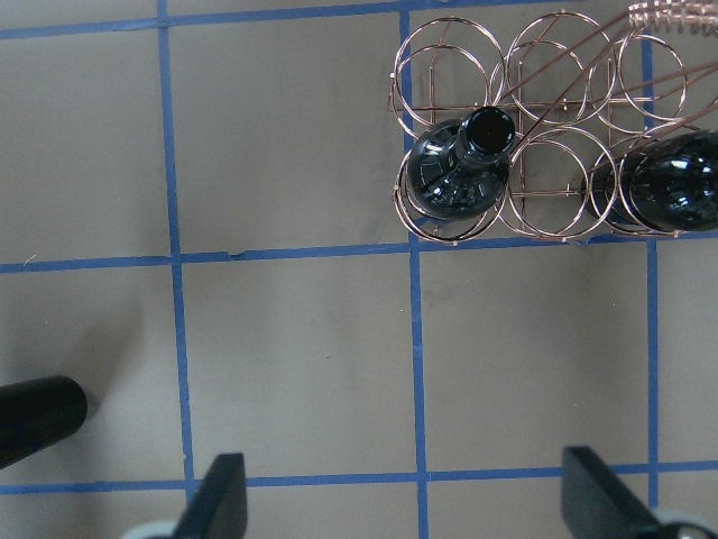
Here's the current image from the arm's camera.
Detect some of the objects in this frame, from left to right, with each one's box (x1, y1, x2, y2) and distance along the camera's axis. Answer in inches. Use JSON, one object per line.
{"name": "black cylinder", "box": [0, 376, 88, 468], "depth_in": 18.0}
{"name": "dark glass bottle", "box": [407, 107, 515, 220], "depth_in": 12.9}
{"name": "dark glass bottle", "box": [592, 130, 718, 231], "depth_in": 14.2}

